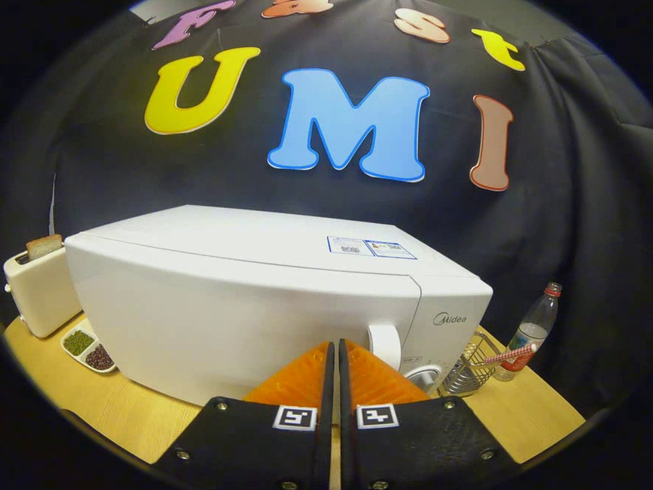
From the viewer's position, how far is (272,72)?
42.4 cm

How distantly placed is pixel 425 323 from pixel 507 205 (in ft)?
1.775

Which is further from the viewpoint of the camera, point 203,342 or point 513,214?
point 513,214

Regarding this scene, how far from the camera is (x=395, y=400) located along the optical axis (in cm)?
7.8

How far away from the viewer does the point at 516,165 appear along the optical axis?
1.523 ft

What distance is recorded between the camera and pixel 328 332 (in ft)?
0.514

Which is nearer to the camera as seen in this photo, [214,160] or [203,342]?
[203,342]

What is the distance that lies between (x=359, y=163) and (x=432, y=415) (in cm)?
50.1

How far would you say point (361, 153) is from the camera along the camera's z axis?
0.477 metres

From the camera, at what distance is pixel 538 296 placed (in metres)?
0.498

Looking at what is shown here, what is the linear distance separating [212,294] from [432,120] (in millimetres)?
569

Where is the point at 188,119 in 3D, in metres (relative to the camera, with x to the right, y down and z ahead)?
(-0.335, -0.343, 0.438)

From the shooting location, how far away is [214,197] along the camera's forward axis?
495 millimetres

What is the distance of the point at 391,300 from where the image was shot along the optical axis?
0.498ft

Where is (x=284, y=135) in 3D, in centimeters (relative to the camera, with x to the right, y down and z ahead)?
(-9.3, -26.9, 46.8)

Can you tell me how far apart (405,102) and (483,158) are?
0.243m

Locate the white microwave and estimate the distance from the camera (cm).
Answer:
[270,296], 14.7 cm

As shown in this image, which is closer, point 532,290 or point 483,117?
point 483,117
